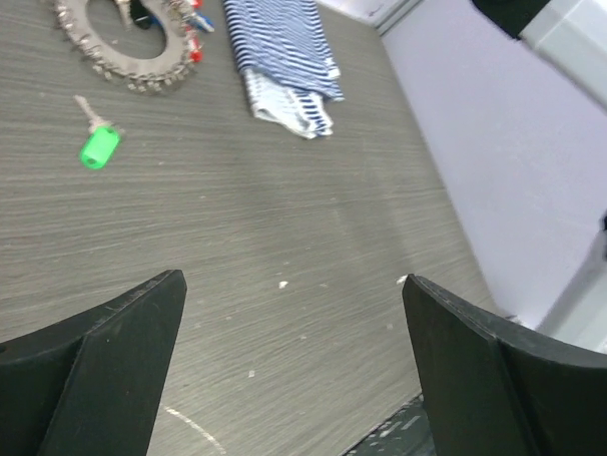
| the green key at <99, 146> distance to camera | 36.2 centimeters |
| farther target (the spot at pixel <13, 430>, the striped cloth at <279, 43>) | the striped cloth at <279, 43> |
| the striped cloth at <279, 43> distance from the green key at <99, 146> | 35.2 centimeters |
| est. distance the spot at pixel <578, 20> to the spot at pixel <568, 19> | 0.6 centimeters |
| lens-to-spot at pixel <331, 265> distance | 51.1 centimeters |
| depth at the spot at pixel <44, 387> | 6.6 centimeters |
| the spot at pixel <568, 19> z distance from camera | 28.6 centimeters |
